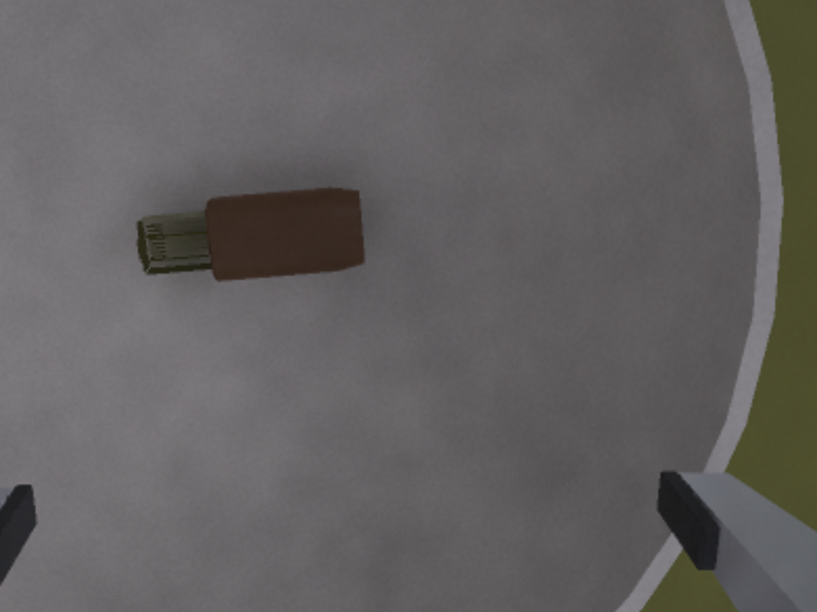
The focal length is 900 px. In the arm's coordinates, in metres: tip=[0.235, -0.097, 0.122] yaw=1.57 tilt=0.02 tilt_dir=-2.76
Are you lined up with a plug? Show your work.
Plug: at (258, 234)
Where the gripper would land: (343, 333)
Error right in the picture ≈ -0.017 m
Error up in the picture ≈ 0.026 m
Picture right, in the arm's axes = (cos(yaw), sin(yaw)) = (cos(1.57), sin(1.57)) = (0.001, 1.000)
Picture up, in the arm's axes = (-sin(yaw), cos(yaw)) = (-1.000, 0.001)
Move = error right × picture right + error up × picture up = -0.017 × (0.001, 1.000) + 0.026 × (-1.000, 0.001) = (-0.026, -0.017) m
Target = tip + move = (0.235, -0.097) + (-0.026, -0.017) = (0.209, -0.114) m
Distance to move = √((-0.026)² + (-0.017)²) = 0.031 m
Lined up (within 0.02 m)? 0.031 ≥ 0.02, so no
